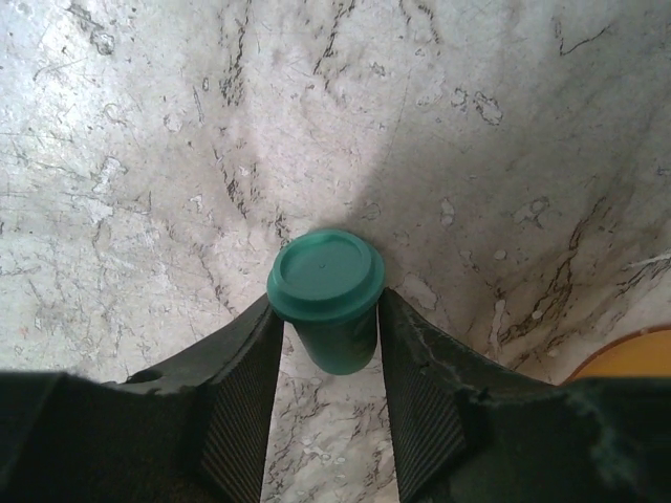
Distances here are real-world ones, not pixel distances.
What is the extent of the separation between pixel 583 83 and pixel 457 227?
0.055m

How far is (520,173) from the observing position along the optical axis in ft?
0.431

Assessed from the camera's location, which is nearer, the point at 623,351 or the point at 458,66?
the point at 458,66

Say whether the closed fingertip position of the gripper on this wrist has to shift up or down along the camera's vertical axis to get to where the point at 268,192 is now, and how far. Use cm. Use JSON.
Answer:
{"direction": "up", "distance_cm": 3.8}

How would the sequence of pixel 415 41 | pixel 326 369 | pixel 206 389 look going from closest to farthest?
pixel 206 389 < pixel 415 41 < pixel 326 369

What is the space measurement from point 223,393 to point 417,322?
0.183ft

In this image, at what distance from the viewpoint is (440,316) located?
0.160m

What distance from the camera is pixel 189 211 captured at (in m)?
0.135

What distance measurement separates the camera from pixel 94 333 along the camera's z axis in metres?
0.160

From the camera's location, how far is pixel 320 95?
11.8 cm

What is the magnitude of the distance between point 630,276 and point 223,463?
156mm

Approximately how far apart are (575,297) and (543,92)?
0.264 feet

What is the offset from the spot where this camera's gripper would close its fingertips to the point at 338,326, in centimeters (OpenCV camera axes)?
(0.6, 0.3, -3.0)

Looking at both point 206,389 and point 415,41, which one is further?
point 415,41

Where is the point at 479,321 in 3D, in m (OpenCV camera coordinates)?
(0.056, 0.027, 0.162)

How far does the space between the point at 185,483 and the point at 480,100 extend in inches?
4.65

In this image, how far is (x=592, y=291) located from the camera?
15.6cm

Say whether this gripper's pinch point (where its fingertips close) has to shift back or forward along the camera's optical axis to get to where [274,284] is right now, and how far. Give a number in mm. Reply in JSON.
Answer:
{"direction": "back", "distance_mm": 29}

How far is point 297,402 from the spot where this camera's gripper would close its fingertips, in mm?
60

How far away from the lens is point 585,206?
13.8 centimetres

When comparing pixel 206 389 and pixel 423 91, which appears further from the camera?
pixel 423 91

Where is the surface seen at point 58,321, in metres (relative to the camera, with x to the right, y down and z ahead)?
(-0.107, 0.026, 0.156)

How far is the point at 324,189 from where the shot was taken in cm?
13.2

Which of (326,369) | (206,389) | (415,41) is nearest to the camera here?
(206,389)

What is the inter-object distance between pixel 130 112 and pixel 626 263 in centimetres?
17.5

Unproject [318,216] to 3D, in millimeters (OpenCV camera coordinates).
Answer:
(-6, -12, 137)

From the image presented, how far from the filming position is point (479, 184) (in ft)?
0.436
